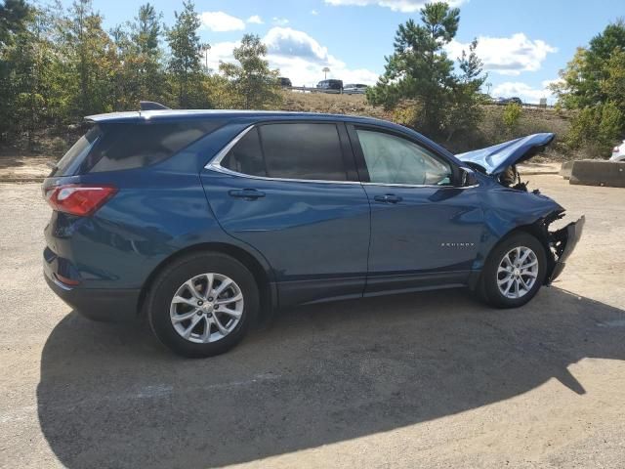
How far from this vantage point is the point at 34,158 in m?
14.3

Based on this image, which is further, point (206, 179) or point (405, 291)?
point (405, 291)

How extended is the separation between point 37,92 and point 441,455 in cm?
1656

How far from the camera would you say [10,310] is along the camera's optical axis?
4633mm

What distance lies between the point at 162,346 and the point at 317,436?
1.55 meters

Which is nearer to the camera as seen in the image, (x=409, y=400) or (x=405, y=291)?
(x=409, y=400)

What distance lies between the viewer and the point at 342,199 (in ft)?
13.5

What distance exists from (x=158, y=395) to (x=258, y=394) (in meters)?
0.62

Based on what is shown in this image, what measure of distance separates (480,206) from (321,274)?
1.64 meters

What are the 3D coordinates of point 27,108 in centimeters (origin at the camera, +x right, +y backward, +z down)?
(-833, -1578, -367)

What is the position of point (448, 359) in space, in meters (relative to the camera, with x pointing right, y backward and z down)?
(1.01, -4.01, 0.93)

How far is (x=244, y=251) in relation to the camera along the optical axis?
12.6 ft

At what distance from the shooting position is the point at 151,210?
3.54m

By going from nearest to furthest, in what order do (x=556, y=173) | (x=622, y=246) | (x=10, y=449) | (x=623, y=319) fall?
(x=10, y=449) → (x=623, y=319) → (x=622, y=246) → (x=556, y=173)

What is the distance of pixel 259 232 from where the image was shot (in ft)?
12.5

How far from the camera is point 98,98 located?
641 inches

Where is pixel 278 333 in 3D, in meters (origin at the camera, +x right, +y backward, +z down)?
(-0.27, -4.38, 0.81)

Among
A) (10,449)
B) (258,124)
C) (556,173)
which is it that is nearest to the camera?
(10,449)

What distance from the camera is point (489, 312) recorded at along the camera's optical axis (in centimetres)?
500

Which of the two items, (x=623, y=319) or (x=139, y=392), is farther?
(x=623, y=319)

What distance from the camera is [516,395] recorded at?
353cm

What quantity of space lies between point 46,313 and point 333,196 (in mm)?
2653

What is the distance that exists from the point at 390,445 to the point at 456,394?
0.77 meters
